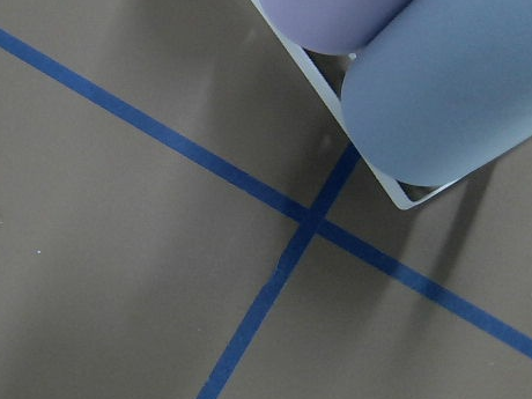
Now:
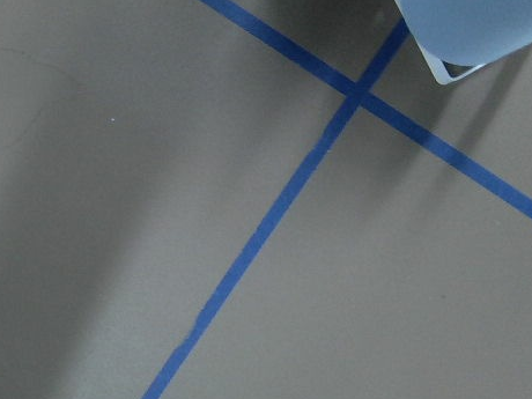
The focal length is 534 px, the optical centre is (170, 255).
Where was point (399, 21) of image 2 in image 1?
[347, 145]
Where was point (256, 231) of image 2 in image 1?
[208, 379]
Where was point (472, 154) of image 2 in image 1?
[448, 284]
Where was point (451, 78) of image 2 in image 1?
[412, 202]
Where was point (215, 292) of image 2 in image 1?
out of view
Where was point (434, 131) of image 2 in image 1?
[402, 260]
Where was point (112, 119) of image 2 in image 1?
[39, 252]
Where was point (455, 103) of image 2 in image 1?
[420, 230]
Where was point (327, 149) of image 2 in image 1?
[285, 281]
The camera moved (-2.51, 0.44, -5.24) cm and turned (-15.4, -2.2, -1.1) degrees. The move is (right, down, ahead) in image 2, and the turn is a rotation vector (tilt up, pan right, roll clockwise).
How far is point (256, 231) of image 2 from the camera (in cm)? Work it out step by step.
In image 1: (208, 379)
Lens distortion: small
Without the rotation = (208, 379) rotated by (15.4, 2.2, 1.1) degrees = (227, 234)
Shift in x = 227 - 256 = -29 px
Pixels from centre = 227 - 170 = 57 px
Depth = (focal length * move right - pixels from centre * move ahead) / shift = (534 * (-2.51) - 57 * (-5.24)) / (-29) = (-1340.34 - (-298.68)) / (-29) = -1041.66 / (-29) = 35.9 cm
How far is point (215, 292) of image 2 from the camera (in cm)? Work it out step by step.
In image 1: out of view, so can't triangulate
Depth ~ 36.3 cm
